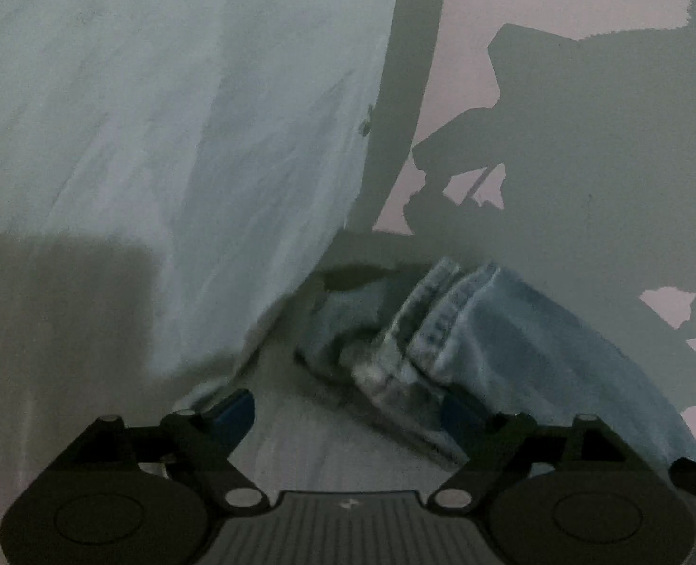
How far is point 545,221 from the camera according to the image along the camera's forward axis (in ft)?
0.989

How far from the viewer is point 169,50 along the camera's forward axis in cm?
10.7

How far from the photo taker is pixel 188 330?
17.4cm

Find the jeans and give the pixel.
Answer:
(482, 341)

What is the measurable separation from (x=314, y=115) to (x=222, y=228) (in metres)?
0.104

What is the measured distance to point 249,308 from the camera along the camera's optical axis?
223 mm

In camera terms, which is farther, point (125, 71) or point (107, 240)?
point (107, 240)

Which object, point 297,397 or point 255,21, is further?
point 297,397

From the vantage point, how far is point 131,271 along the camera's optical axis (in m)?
0.132

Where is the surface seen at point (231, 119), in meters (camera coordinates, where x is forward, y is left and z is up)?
(0.154, 0.057, 0.081)

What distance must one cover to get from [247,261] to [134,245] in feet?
0.271

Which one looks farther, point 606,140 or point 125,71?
point 606,140

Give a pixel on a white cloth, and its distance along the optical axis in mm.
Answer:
[183,156], 137 mm

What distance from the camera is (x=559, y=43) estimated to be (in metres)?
0.221

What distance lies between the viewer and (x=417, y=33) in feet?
0.896

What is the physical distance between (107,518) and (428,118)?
1.208 feet

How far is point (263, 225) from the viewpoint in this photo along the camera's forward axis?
0.696 ft

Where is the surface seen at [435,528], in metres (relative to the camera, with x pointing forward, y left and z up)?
(0.048, -0.015, -0.042)

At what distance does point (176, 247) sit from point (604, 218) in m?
0.343
